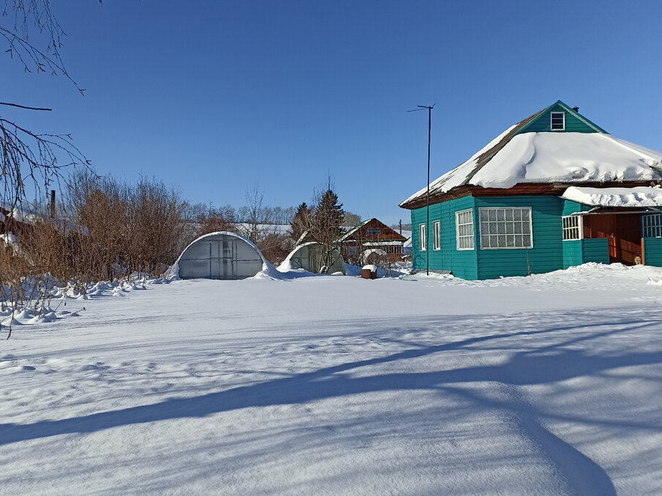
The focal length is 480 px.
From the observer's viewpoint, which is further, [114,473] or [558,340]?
[558,340]

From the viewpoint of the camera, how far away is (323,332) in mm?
4912

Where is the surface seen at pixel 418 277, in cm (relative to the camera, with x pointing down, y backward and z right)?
(102, -1656, 300)

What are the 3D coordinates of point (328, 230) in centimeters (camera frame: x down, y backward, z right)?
(-80, -2161, -9)

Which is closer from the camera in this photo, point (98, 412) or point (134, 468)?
point (134, 468)

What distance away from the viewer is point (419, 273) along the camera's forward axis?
1868 centimetres

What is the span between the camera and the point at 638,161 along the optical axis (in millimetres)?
14878

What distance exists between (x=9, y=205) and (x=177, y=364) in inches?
60.2

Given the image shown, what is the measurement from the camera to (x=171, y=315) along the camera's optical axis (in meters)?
6.75

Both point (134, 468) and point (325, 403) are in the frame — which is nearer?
point (134, 468)

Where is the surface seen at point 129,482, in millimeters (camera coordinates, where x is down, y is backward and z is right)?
(944, -1964, -809)

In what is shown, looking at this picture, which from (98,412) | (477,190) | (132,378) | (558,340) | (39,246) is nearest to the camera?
(98,412)

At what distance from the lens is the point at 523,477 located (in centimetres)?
197

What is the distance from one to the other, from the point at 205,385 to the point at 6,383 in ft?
4.71

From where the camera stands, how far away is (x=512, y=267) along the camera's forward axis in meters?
14.4

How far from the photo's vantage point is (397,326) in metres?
5.16

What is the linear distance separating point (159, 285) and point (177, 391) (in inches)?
485

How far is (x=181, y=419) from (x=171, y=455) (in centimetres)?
39

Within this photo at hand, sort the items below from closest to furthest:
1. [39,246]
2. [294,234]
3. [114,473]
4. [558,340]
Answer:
[114,473]
[558,340]
[39,246]
[294,234]

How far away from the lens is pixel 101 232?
13908mm

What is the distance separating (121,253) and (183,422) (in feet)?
45.8

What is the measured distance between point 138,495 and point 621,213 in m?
14.5

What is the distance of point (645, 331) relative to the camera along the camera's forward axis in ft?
14.9
